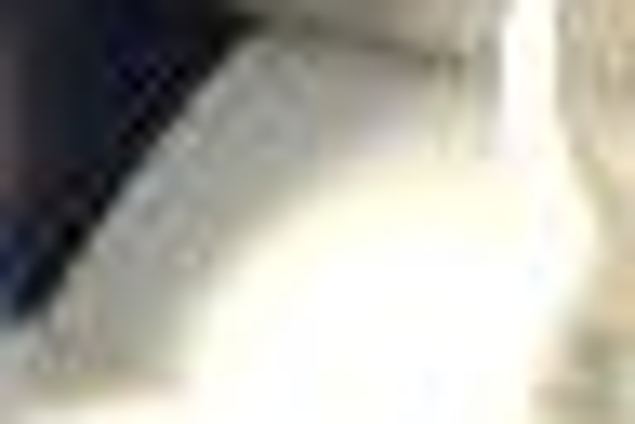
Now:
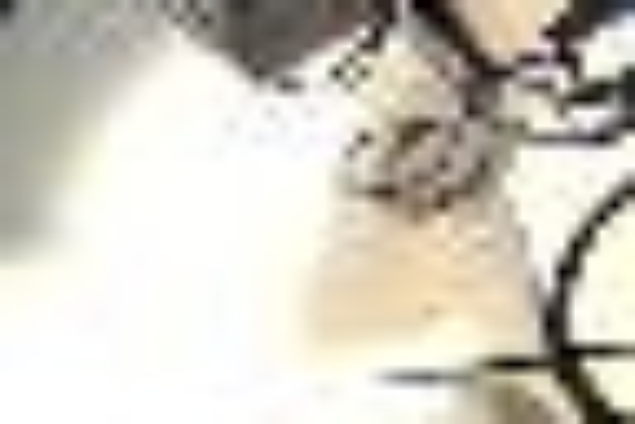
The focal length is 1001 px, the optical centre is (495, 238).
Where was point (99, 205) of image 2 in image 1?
[227, 355]
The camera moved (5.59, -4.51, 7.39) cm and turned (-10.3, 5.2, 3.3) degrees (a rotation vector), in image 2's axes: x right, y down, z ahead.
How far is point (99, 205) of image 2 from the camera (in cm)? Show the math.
In image 1: (227, 355)
Lens distortion: too large to triangulate
Depth ≈ 247.1 cm
